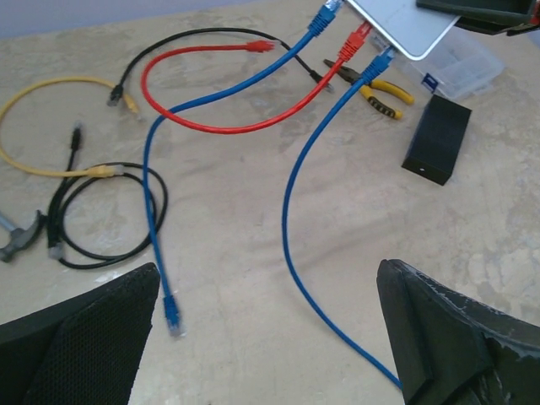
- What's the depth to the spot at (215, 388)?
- 37.6 cm
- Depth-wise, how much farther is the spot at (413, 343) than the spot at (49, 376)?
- 2.7 cm
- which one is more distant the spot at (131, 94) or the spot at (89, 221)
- The spot at (131, 94)
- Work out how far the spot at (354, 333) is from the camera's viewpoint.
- 40.7 cm
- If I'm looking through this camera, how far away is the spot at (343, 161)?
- 51.7 cm
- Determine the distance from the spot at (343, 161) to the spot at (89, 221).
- 34.1 cm
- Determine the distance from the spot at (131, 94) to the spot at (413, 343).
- 55.2 cm
